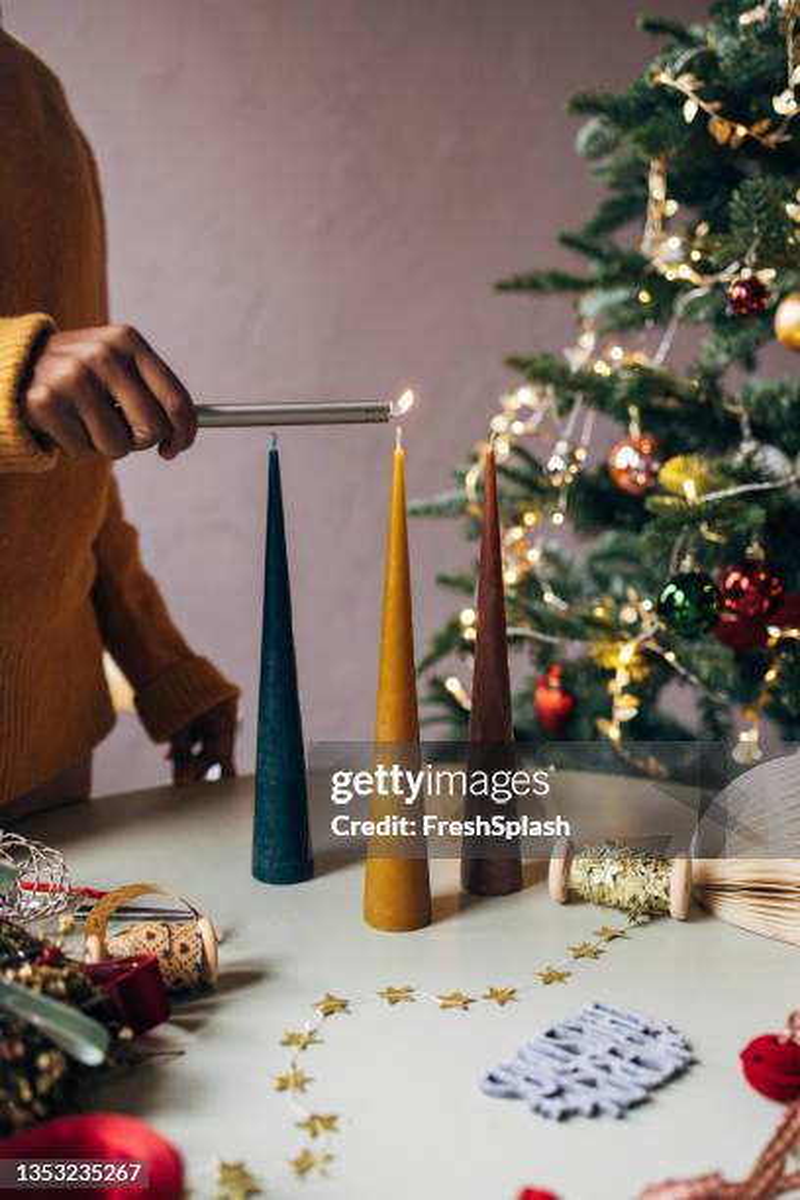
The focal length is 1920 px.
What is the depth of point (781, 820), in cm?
120.4
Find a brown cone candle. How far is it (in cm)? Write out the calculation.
Position in the image: (489, 708)
Edges: (489, 450), (489, 893)
Size in pixels = 893 - 450 = 443 px
Physical size ≈ 28.3 cm
Distance = focal length · physical size / size in pixels = 1920 · 28.3 / 443 = 122.7 cm
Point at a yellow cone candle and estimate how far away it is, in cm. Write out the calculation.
Position in the image: (397, 734)
Edges: (397, 930), (400, 440)
Size in pixels = √((400 - 397)² + (930 - 440)²) = 490 px
Physical size ≈ 30.3 cm
Distance = focal length · physical size / size in pixels = 1920 · 30.3 / 490 = 118.7 cm
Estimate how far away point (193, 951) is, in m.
1.102
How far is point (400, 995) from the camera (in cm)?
110.0
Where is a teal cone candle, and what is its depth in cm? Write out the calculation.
Position in the image: (281, 718)
Edges: (273, 440), (281, 883)
Size in pixels = √((281 - 273)² + (883 - 440)²) = 443 px
Physical size ≈ 28.8 cm
Distance = focal length · physical size / size in pixels = 1920 · 28.8 / 443 = 124.8 cm
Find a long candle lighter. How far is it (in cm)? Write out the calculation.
Position in the image: (302, 412)
Edges: (199, 418), (410, 406)
Size in pixels = √((410 - 199)² + (418 - 406)²) = 211 px
Physical size ≈ 12.4 cm
Distance = focal length · physical size / size in pixels = 1920 · 12.4 / 211 = 112.8 cm
